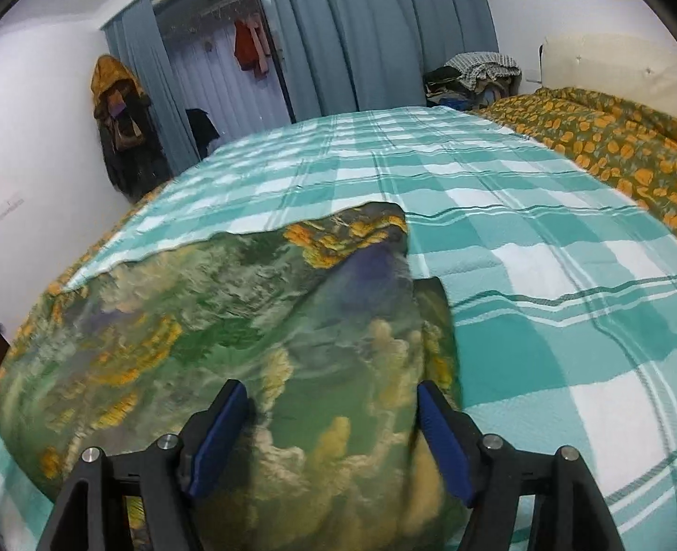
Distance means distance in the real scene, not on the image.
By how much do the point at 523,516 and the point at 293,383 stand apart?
0.430 ft

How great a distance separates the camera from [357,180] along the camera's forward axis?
19.73 inches

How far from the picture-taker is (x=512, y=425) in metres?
0.118

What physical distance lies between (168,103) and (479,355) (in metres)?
2.812

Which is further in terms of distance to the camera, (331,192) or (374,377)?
(331,192)

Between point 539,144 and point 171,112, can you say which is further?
point 171,112

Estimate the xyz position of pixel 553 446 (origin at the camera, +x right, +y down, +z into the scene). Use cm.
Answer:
(11.3, 8.3, 9.8)

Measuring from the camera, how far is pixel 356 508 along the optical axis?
0.238ft

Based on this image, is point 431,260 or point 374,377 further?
point 431,260

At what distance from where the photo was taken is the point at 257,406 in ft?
0.358

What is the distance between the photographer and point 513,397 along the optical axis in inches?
5.17

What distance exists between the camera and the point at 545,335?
0.160 m

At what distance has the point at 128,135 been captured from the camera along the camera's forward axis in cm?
159.8

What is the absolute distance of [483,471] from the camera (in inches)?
2.29

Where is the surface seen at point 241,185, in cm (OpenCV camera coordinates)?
(-22.8, -21.9, 64.4)

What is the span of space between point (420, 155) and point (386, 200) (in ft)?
0.874

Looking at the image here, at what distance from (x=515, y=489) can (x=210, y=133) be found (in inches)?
133.49

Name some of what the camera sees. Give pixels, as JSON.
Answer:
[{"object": "garment", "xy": [221, 309]}, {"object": "orange-flowered quilt", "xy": [616, 135]}, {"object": "cream headboard", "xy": [616, 69]}]
